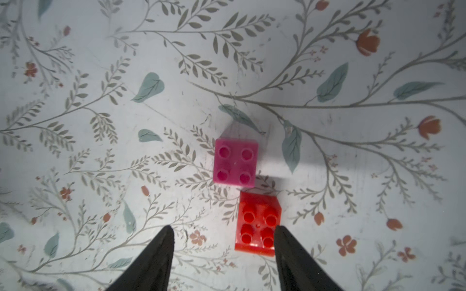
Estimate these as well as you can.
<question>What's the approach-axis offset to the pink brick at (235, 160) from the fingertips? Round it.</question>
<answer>The approach depth from the fingertips to the pink brick at (235, 160) is about 4 cm.</answer>
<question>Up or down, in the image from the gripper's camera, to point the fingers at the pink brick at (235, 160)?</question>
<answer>In this camera frame, the fingers aim at the pink brick at (235, 160) once they move up.</answer>
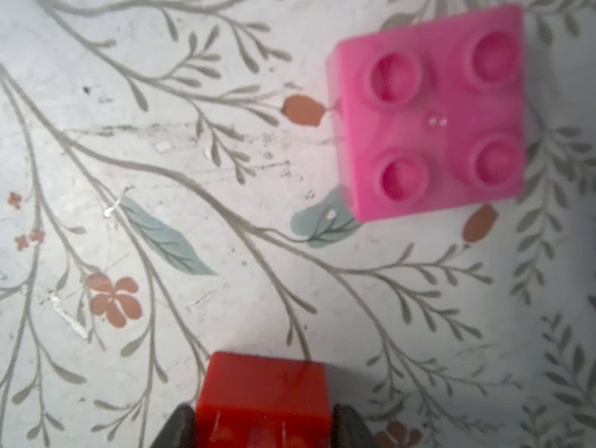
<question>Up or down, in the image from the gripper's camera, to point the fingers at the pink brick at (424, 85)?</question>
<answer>In this camera frame, the fingers aim at the pink brick at (424, 85) once they move up.</answer>
